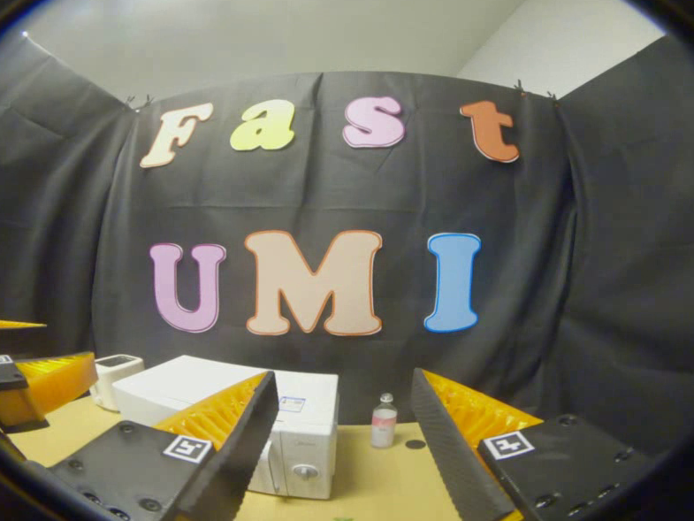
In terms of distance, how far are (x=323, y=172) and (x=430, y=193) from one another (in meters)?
0.32

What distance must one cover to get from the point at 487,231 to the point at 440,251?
16.8 cm

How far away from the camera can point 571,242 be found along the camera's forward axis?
71.8cm

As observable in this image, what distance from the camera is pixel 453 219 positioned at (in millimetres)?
764

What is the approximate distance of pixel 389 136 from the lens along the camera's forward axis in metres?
0.78

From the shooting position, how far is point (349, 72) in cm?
81.9

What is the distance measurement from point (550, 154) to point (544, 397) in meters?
0.96

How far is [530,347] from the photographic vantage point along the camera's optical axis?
0.74m

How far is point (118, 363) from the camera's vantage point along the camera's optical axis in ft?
2.01

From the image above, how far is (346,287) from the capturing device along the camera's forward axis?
29.70 inches

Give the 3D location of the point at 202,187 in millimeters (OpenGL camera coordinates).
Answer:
(-455, 258, -785)

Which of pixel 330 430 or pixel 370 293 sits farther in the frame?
pixel 370 293

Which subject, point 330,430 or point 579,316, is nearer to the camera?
point 330,430

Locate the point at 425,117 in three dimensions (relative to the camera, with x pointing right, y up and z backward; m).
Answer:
(0.256, 0.523, -0.782)

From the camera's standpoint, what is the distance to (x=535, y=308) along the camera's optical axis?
74.3 centimetres

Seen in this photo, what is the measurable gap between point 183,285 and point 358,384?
617mm

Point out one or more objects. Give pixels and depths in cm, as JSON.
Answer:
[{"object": "microwave oven", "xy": [300, 434], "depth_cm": 35.0}, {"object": "small bottle", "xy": [384, 424], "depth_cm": 59.5}]

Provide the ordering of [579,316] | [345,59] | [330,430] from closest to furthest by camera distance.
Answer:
[330,430], [579,316], [345,59]
